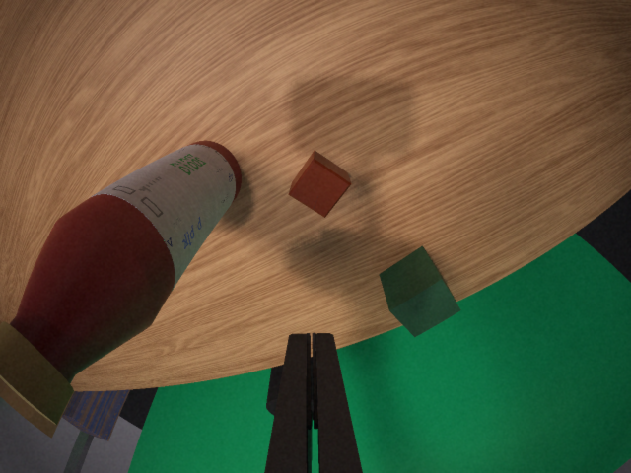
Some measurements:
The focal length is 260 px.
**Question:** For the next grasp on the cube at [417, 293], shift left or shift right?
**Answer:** Easy: right.

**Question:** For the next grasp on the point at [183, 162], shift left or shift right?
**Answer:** Easy: left.

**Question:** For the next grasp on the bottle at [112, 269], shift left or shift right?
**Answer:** Easy: left.

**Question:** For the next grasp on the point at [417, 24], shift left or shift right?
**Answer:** Easy: right.

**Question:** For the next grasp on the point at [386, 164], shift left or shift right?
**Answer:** Easy: right.

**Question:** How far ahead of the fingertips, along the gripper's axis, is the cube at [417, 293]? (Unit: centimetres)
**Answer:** 6.6 cm along the approach axis.

